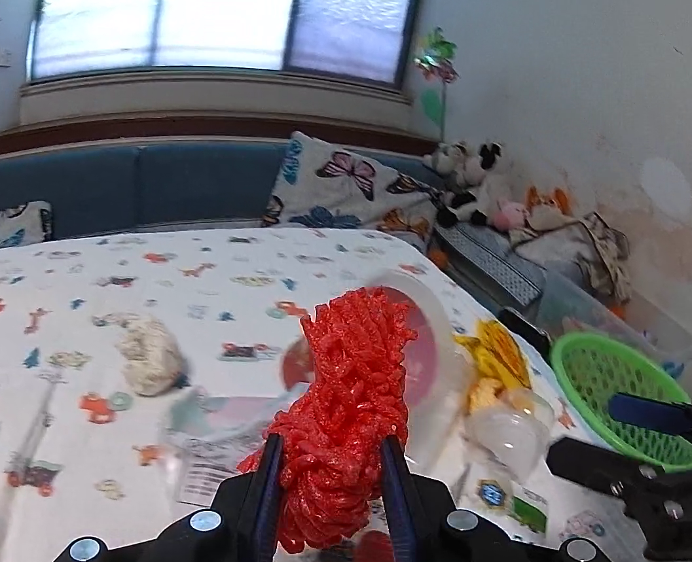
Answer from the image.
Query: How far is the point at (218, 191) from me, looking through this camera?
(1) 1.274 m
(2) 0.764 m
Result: (1) 1.274 m
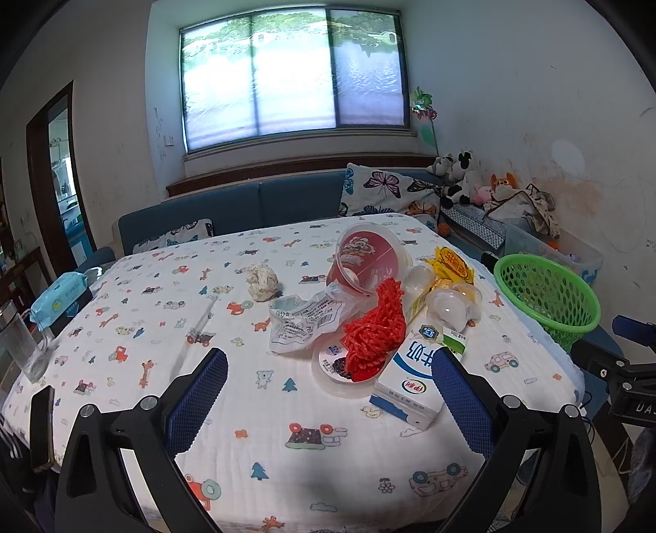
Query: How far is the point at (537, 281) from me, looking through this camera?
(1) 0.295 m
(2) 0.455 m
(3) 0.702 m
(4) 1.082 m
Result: (2) 0.455 m
